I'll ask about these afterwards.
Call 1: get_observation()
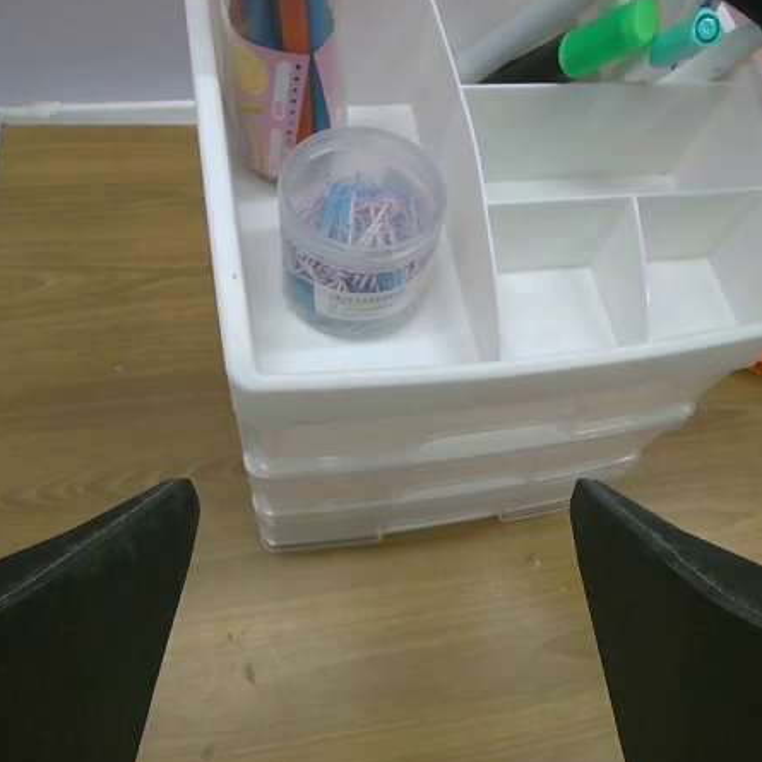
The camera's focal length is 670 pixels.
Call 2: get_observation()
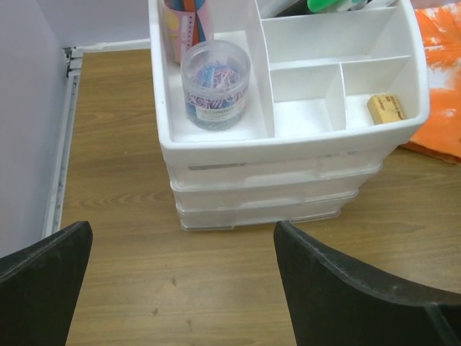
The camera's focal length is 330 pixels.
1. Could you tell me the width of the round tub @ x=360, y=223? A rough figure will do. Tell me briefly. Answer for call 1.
About 55 mm across.
